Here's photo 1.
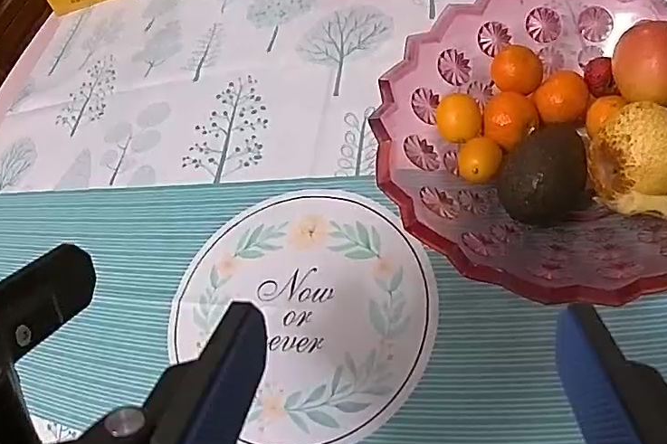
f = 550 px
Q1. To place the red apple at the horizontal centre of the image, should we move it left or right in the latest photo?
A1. Left.

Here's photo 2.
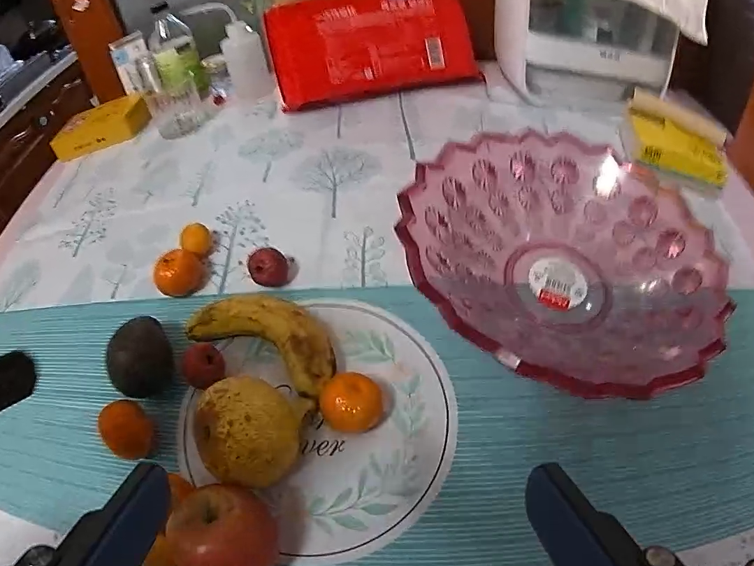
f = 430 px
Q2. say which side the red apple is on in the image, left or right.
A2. Left.

